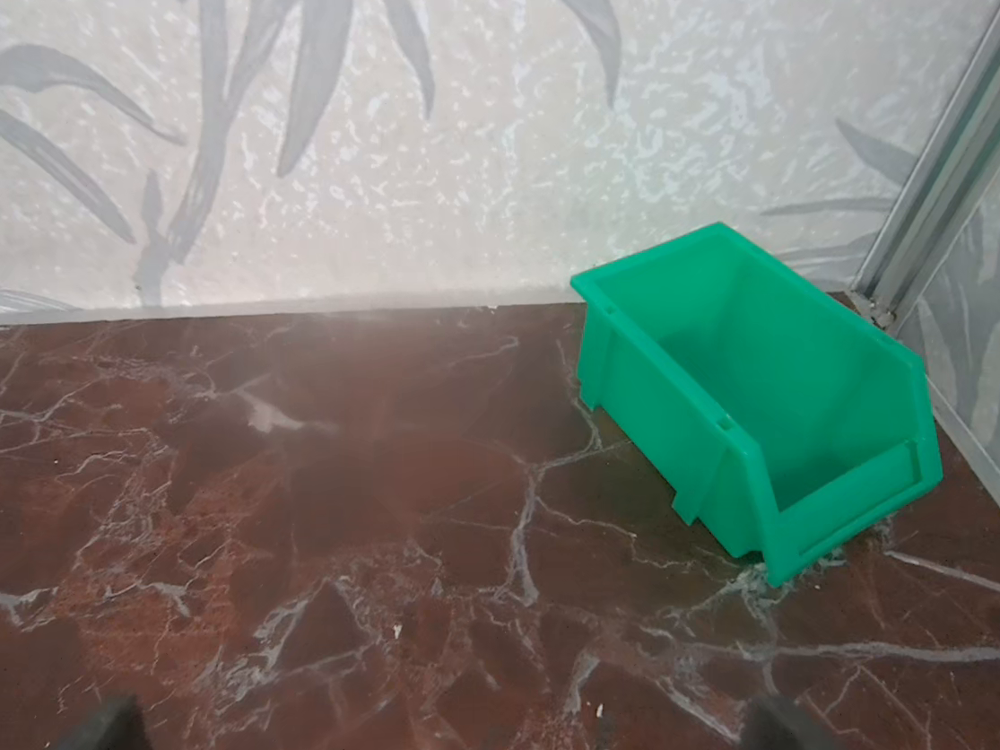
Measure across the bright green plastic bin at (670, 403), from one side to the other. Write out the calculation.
Real size ≈ 13.4 cm
Edges: (655, 466), (844, 306)
Size in the image = √((844 - 655)² + (466 - 306)²) = 248 px
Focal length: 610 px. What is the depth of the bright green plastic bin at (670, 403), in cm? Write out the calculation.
Depth = focal length · real size / size in the image = 610 · 13.4 / 248 = 33.0 cm
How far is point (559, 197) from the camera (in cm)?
46.2
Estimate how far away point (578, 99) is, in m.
0.413
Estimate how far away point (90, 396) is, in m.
0.424
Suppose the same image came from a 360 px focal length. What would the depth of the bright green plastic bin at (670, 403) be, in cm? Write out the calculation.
Depth = focal length · real size / size in the image = 360 · 13.4 / 248 = 19.5 cm
